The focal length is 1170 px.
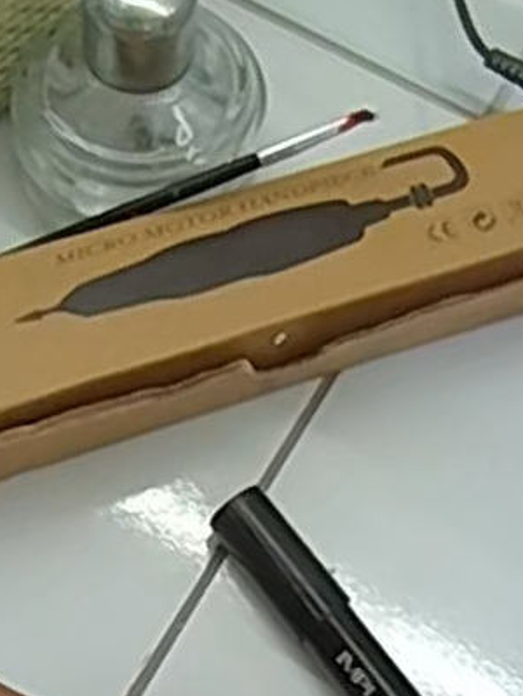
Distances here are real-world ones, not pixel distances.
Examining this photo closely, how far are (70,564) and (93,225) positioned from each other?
9.4 centimetres

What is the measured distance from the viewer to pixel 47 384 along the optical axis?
0.30 meters

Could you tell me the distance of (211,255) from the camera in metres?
0.32

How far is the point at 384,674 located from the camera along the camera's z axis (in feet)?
0.98

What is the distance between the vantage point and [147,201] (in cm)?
32.7

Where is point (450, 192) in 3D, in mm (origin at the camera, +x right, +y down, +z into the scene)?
(53, -44, 331)

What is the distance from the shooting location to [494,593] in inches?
13.61

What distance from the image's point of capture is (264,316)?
311 mm

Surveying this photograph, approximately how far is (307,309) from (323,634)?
84 mm

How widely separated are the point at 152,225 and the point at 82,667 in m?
0.12

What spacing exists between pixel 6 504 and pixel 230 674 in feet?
0.26

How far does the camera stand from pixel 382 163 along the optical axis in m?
0.34

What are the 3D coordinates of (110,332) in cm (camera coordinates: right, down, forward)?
(-4.0, -0.4, 30.6)

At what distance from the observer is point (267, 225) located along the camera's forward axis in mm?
324

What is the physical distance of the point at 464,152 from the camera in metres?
0.34

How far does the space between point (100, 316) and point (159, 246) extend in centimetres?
2.7

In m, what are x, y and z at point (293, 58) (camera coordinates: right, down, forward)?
(0.011, -0.103, 0.415)

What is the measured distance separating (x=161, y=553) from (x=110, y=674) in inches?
1.37
